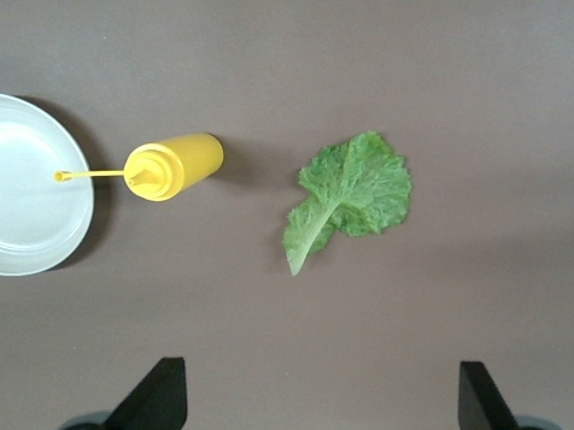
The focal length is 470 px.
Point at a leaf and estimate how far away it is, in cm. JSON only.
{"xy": [356, 181], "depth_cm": 50.6}
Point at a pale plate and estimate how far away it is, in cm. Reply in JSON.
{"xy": [29, 218], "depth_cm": 51.9}
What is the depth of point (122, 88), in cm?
50.1
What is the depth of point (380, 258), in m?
0.543
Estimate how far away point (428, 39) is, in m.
0.494
